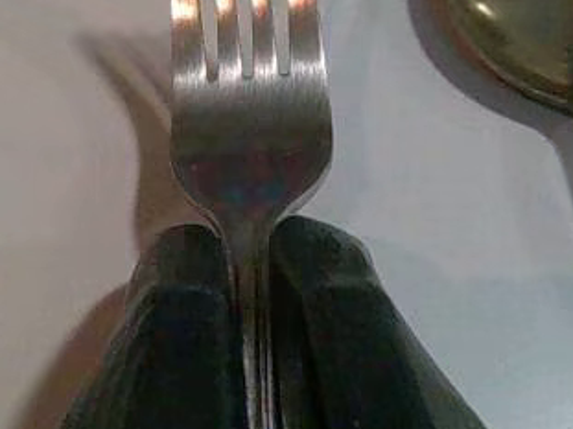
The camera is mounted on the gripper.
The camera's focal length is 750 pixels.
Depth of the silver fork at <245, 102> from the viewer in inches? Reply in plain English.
Estimated at 4.4 inches.
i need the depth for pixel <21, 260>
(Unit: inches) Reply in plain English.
About 4.4 inches from the camera.
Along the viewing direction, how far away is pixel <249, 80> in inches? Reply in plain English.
4.5 inches, roughly.
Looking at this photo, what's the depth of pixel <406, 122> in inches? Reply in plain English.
Estimated at 5.1 inches.
